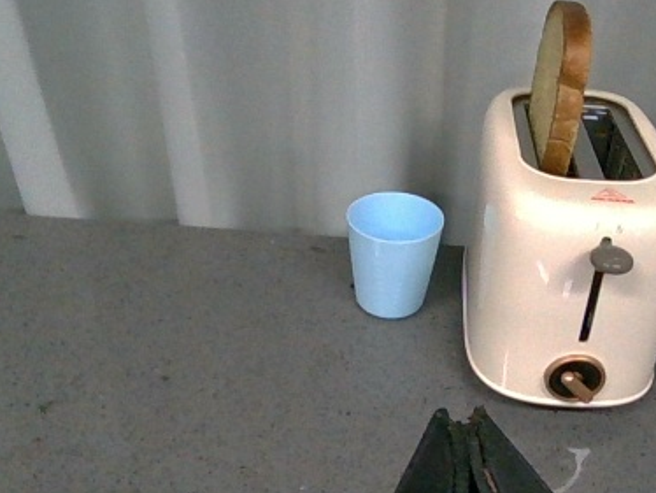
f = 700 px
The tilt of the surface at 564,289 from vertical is 0°.
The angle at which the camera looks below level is 31°.
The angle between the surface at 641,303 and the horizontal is 87°.
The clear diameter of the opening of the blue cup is 0.078 metres.
